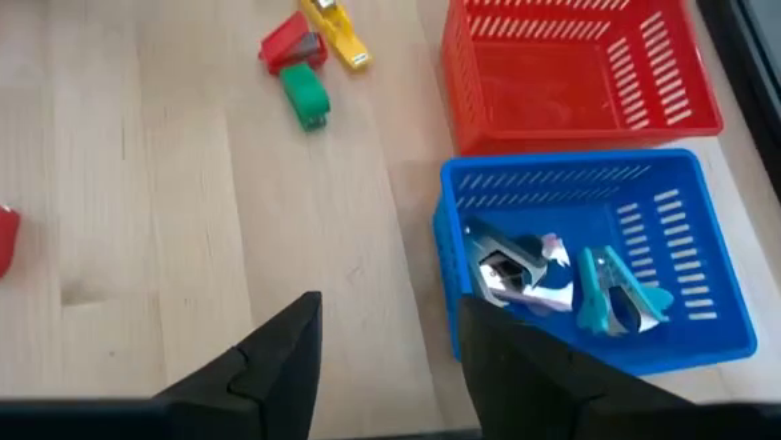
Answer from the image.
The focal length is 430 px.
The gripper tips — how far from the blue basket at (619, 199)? It's 23.8 centimetres.
